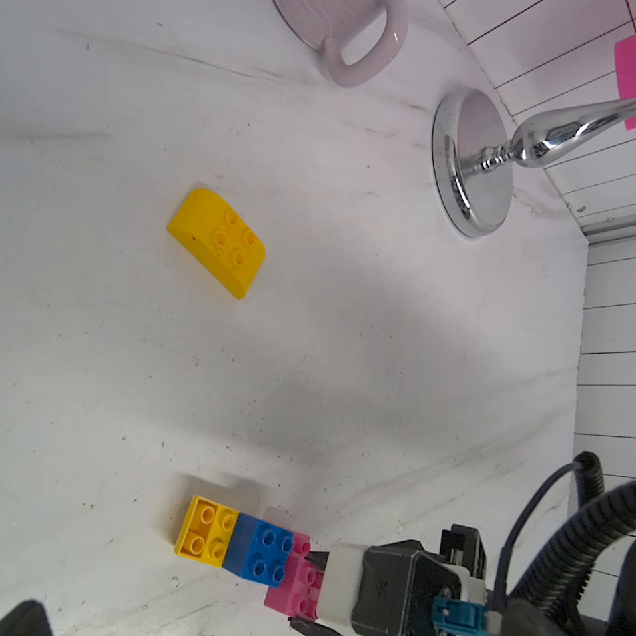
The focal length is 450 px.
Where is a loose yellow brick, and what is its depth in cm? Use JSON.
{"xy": [218, 252], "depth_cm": 27.5}
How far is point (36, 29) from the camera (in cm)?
22.4
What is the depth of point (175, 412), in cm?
27.4
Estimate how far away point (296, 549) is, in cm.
30.0
